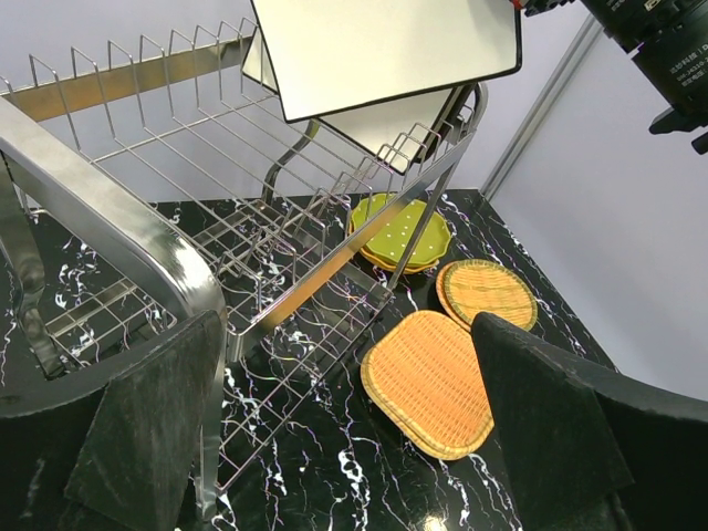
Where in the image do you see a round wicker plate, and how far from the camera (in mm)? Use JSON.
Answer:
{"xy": [487, 290], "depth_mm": 817}

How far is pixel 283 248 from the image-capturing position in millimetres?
770

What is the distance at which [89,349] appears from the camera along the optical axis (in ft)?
1.85

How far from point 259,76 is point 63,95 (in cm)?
17.3

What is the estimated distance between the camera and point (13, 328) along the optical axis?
0.55 metres

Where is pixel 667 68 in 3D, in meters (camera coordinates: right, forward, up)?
(0.178, 0.243, 0.115)

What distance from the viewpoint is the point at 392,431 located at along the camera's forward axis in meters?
0.60

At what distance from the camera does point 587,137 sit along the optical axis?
839mm

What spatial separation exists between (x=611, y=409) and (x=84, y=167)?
22.8cm

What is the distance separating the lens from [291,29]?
394mm

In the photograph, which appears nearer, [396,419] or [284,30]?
[284,30]

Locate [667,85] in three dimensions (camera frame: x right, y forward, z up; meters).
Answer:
(0.182, 0.249, 0.108)

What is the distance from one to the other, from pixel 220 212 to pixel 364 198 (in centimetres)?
30.5

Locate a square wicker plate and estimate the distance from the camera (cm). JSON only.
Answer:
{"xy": [426, 382], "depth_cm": 64.7}

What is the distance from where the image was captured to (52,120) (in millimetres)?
596

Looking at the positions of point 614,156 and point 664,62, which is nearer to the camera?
point 664,62

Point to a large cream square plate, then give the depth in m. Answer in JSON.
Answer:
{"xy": [387, 50], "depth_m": 0.363}

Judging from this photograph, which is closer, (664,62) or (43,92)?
(664,62)

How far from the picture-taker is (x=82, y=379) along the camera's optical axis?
0.09 metres

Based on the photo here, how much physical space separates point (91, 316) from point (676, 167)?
936mm

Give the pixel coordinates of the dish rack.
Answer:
(167,145)
